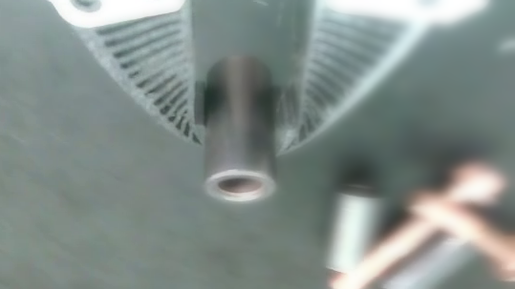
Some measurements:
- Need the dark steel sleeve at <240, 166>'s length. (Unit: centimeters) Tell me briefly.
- Probably 3.9cm.
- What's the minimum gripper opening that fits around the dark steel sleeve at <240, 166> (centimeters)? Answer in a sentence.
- It's about 1.8cm across.
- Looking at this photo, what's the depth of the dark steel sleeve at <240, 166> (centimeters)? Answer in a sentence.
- I'd say 10.4cm.
